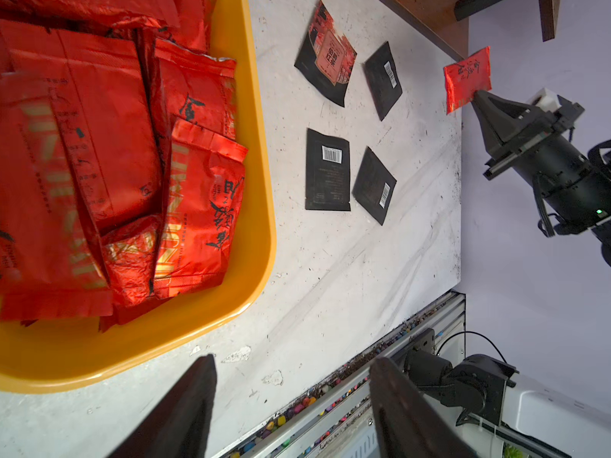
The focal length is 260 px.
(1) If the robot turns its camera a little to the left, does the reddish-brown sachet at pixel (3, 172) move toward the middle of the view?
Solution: Yes
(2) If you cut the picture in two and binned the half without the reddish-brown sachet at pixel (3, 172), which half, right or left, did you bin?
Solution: Right
